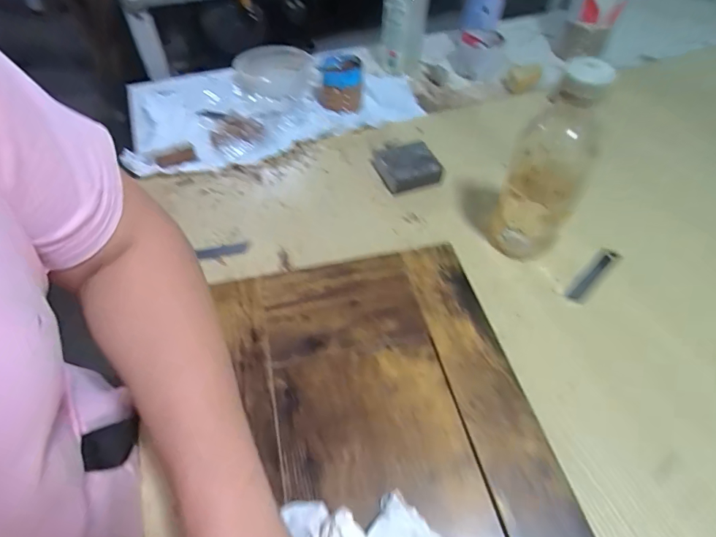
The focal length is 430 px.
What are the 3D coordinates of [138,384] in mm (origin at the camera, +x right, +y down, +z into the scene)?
(-136, 72, 266)

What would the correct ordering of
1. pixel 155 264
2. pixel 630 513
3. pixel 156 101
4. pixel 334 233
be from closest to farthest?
pixel 155 264 < pixel 630 513 < pixel 334 233 < pixel 156 101

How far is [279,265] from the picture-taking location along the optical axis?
0.492 meters

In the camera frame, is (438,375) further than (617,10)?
No

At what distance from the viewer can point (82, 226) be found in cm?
23.7

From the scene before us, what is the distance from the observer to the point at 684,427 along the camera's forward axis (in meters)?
0.363

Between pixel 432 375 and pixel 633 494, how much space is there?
0.180m

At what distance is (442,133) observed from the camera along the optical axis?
0.651m

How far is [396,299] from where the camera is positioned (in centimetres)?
43.9

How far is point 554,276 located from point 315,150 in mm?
357

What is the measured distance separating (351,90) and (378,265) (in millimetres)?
339

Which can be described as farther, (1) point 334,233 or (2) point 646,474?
(1) point 334,233

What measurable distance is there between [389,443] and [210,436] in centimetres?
15.5

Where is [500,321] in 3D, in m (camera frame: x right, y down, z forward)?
(0.151, 0.056, 0.454)

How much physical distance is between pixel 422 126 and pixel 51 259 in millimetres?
542

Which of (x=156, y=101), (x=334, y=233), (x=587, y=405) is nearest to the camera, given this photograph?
(x=587, y=405)

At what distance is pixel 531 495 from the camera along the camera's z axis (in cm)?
32.8

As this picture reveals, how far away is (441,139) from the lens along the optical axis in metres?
0.647

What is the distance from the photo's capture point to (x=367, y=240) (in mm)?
502

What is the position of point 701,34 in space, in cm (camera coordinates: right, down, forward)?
(82.1, -55.9, 103.1)

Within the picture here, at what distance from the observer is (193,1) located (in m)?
1.085

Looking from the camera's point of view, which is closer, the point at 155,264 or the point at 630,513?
the point at 155,264

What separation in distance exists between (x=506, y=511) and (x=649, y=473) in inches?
5.17
